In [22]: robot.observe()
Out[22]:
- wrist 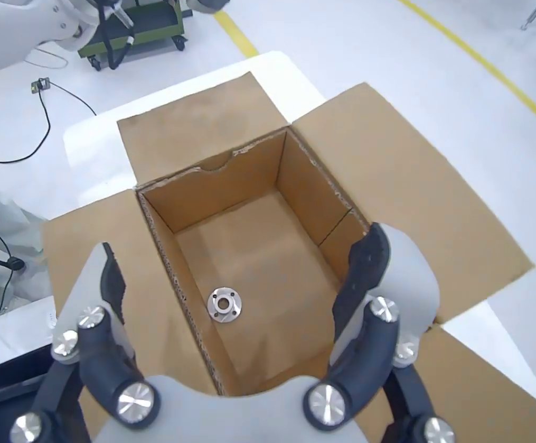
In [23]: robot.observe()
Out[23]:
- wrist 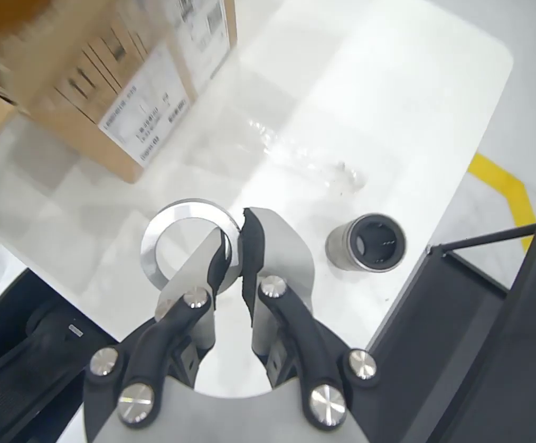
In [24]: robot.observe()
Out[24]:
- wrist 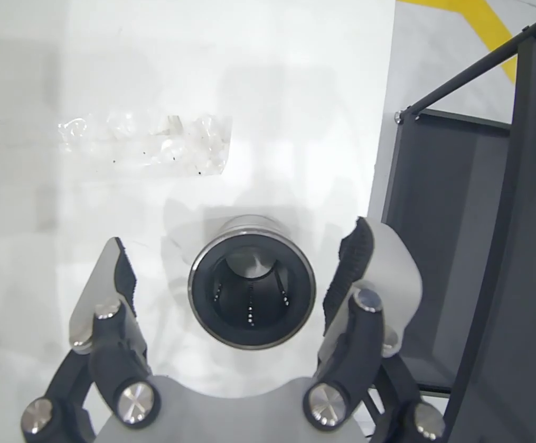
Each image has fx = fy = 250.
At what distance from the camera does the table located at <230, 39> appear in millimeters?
Approx. 148mm.

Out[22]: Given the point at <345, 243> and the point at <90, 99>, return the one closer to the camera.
The point at <345, 243>.

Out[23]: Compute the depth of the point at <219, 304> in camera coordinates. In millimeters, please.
Approx. 275mm.

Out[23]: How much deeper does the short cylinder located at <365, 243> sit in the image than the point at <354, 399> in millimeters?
Approx. 197mm.

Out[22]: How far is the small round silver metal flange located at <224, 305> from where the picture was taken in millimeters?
Approx. 403mm.

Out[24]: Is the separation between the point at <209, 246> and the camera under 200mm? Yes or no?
Yes.

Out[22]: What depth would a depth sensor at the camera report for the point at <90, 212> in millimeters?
Approx. 288mm.

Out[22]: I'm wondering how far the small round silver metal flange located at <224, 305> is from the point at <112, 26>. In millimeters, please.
Approx. 1776mm.

